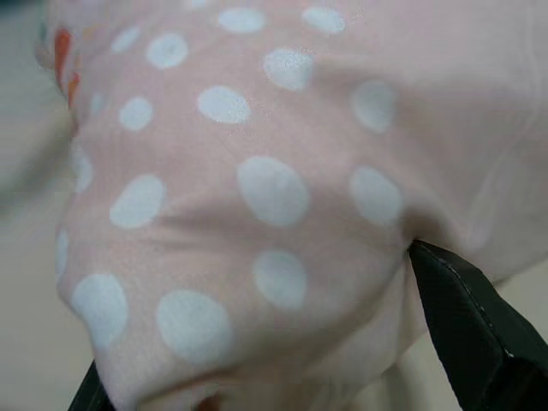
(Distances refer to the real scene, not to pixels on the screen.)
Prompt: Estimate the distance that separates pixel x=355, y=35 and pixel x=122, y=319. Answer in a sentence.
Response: Going straight from pixel x=355, y=35 to pixel x=122, y=319 covers 8.4 cm.

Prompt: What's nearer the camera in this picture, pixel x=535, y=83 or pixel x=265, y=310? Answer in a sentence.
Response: Out of pixel x=535, y=83 and pixel x=265, y=310, closest to the camera is pixel x=265, y=310.

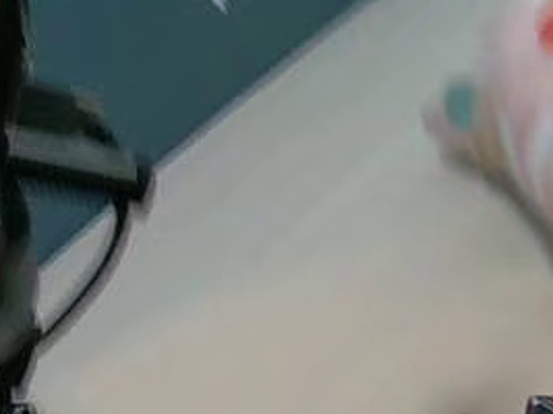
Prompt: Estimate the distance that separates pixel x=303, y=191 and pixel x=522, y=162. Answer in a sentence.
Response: Going straight from pixel x=303, y=191 to pixel x=522, y=162 covers 40.9 cm.

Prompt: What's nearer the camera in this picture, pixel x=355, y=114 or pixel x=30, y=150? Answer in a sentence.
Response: Out of pixel x=355, y=114 and pixel x=30, y=150, closest to the camera is pixel x=30, y=150.

